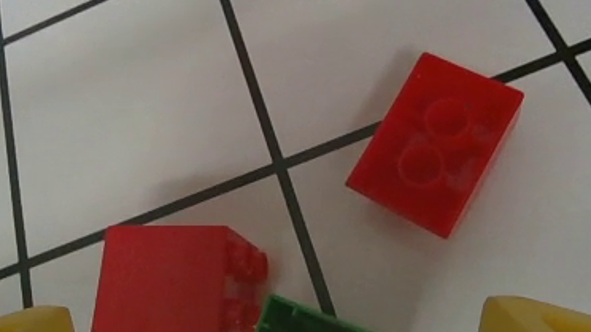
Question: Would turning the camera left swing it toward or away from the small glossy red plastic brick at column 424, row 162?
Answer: Away from

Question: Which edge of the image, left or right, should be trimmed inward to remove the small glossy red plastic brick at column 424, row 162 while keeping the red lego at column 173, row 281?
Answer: Right

